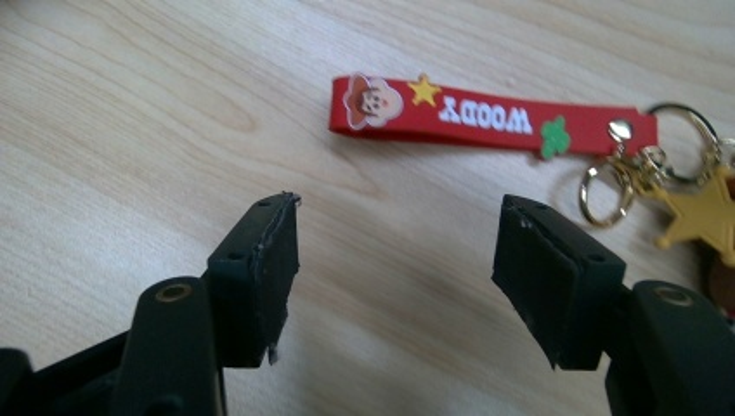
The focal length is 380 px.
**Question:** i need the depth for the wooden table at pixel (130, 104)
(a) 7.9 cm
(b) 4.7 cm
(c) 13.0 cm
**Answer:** c

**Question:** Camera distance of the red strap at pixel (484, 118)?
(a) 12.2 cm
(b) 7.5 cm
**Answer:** a

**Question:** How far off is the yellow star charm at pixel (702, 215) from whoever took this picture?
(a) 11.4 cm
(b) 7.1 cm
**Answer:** a

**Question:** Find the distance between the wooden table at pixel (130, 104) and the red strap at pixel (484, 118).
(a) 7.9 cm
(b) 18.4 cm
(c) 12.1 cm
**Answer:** c

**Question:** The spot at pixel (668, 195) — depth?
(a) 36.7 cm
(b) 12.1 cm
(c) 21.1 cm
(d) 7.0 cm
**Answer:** b

